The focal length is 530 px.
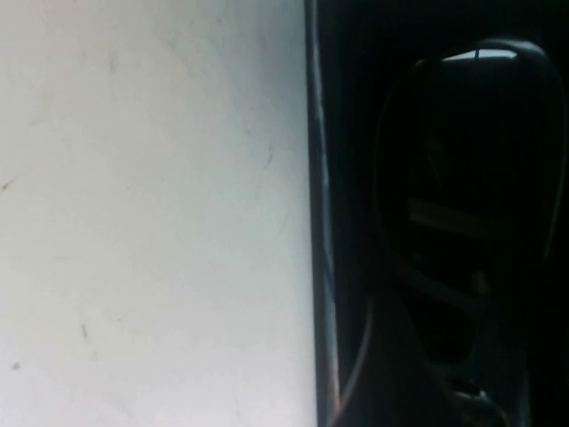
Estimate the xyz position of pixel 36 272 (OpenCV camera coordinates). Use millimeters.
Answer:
(-71, 16, 160)

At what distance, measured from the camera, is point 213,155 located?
15.1 centimetres

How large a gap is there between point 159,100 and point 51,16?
0.036m

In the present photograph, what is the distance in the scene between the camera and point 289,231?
154 mm

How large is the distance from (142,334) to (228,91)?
7.7 centimetres

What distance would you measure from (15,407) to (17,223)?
0.058m

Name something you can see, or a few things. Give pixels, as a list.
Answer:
- glasses (462, 204)

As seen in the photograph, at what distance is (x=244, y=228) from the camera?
0.508 feet

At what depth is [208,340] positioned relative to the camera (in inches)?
6.38

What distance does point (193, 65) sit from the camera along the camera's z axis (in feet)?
0.481

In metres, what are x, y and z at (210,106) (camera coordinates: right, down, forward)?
(-0.018, -0.031, 0.148)

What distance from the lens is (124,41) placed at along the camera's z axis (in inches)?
5.75

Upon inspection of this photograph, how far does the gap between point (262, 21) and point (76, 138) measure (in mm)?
61

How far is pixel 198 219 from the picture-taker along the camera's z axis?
15.5 cm

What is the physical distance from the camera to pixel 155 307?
16.1cm
